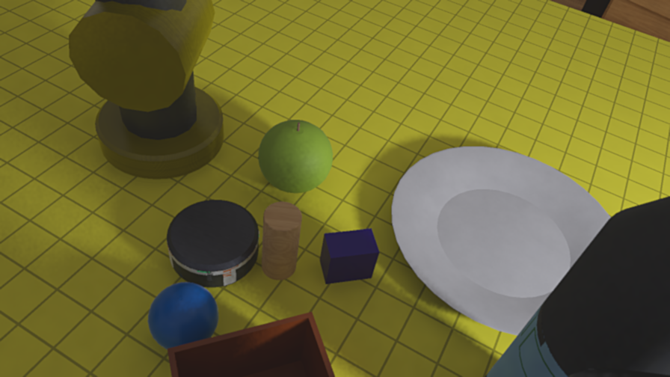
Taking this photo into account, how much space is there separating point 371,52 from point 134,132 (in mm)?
383

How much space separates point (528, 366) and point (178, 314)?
259mm

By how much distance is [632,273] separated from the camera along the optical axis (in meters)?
0.258

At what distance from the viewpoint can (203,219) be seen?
50.6cm

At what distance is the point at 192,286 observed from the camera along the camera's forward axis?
437 millimetres

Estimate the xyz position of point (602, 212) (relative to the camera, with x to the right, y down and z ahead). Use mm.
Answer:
(300, 26, 598)

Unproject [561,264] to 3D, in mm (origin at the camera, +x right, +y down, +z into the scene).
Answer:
(239, 80, 562)

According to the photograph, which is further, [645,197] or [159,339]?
[645,197]

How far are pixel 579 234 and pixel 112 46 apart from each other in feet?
1.680

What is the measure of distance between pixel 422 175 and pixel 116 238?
0.332 meters

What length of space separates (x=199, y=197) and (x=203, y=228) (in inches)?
3.12

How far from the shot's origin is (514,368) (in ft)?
1.192

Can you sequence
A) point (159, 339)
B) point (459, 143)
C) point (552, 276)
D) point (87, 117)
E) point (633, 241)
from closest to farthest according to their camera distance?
point (633, 241) → point (159, 339) → point (552, 276) → point (87, 117) → point (459, 143)

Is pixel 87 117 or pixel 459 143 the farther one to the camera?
pixel 459 143

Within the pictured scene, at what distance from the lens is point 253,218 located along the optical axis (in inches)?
20.36

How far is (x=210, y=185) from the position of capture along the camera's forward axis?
0.583 metres

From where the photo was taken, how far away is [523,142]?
0.699 metres

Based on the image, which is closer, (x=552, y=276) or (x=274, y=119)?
(x=552, y=276)

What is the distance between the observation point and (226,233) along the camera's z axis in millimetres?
498

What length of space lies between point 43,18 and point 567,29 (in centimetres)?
83.8

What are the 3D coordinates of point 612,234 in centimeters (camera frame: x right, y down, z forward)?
(14.5, 2.4, 27.7)

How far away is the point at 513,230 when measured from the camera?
587mm

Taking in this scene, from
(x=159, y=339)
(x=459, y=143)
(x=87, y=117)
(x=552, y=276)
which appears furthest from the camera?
(x=459, y=143)
